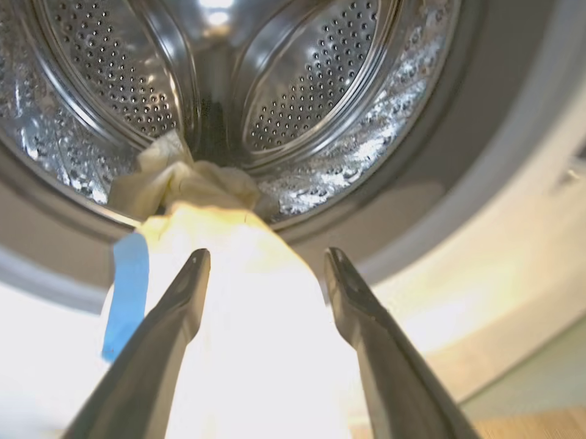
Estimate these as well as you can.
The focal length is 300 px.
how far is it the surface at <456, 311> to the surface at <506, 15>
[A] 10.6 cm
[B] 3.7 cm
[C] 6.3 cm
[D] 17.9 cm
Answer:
[D]
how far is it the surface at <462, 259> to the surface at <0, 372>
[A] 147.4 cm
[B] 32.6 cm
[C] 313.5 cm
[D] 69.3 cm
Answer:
[B]
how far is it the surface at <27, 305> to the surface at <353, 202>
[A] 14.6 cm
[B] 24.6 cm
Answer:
[B]
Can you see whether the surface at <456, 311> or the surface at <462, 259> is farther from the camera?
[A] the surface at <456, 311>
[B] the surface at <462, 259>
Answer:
[A]
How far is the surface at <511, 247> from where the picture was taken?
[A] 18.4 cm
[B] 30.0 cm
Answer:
[A]
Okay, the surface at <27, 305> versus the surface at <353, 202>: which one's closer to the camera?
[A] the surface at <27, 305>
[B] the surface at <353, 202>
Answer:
[A]
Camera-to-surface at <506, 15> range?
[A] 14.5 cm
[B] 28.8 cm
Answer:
[A]
